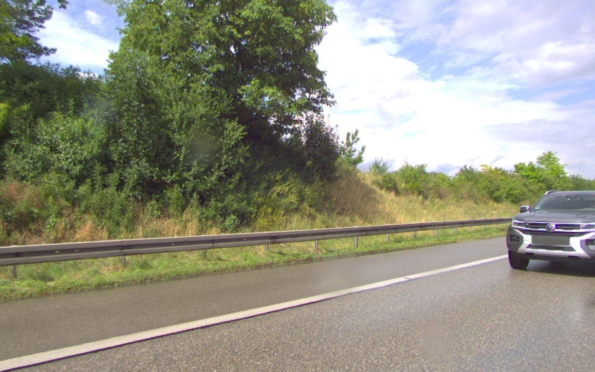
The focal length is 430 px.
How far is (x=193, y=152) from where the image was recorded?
47.3 ft

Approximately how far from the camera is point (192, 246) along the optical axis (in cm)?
909

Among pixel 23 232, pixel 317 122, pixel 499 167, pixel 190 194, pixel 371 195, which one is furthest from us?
pixel 499 167

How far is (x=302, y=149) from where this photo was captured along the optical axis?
21.9 metres

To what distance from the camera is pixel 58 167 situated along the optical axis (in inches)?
445

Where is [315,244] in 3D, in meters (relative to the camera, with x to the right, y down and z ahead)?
(0.60, 2.02, 15.63)

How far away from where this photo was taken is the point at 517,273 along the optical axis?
953 centimetres

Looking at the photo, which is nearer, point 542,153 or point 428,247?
point 428,247

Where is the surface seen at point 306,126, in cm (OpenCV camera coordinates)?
(44, -298, 2310)

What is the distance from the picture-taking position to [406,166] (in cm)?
3643

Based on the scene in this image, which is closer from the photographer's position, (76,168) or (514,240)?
(514,240)

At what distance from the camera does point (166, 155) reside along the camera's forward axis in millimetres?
14185

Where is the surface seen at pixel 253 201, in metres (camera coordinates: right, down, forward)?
(-1.60, 0.56, 15.45)

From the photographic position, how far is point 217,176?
15435 mm

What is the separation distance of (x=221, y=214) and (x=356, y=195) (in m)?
11.2

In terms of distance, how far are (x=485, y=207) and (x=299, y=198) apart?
28966 mm

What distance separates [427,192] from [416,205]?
18.5 ft

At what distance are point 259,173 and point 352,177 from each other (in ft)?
35.9

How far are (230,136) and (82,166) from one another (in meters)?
4.88

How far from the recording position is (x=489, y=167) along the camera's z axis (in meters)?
53.7

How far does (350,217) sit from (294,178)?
3427 mm

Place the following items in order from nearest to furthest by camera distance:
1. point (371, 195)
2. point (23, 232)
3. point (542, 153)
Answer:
point (23, 232) → point (371, 195) → point (542, 153)

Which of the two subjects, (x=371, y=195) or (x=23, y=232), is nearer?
(x=23, y=232)
